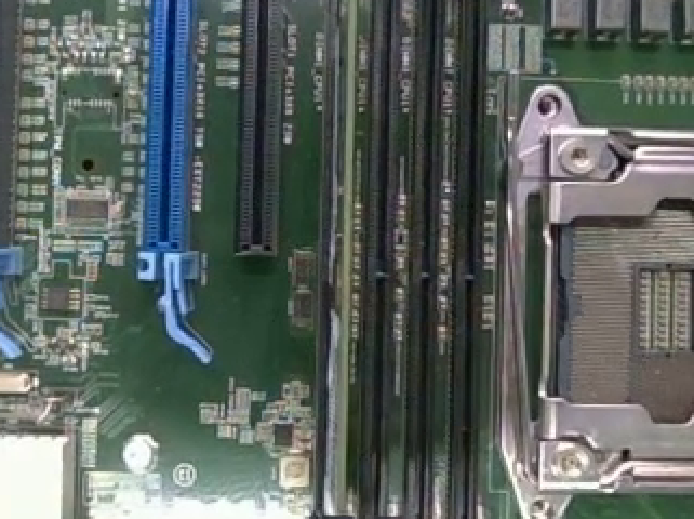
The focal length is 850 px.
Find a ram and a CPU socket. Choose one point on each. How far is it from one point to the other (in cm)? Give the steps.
Ram: pixel (340, 219), depth ≈ 19.7 cm
CPU socket: pixel (664, 297), depth ≈ 19.7 cm
Offset in the image plane ≈ 7.8 cm
Depth offset = 19.7 - 19.7 = 0.0 cm
Straight-line distance = √(offset in the image plane² + depth offset²) = √(7.8² + 0.0²) = 7.8 cm
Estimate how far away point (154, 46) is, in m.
0.191
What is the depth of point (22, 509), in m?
0.185
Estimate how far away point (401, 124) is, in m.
0.198
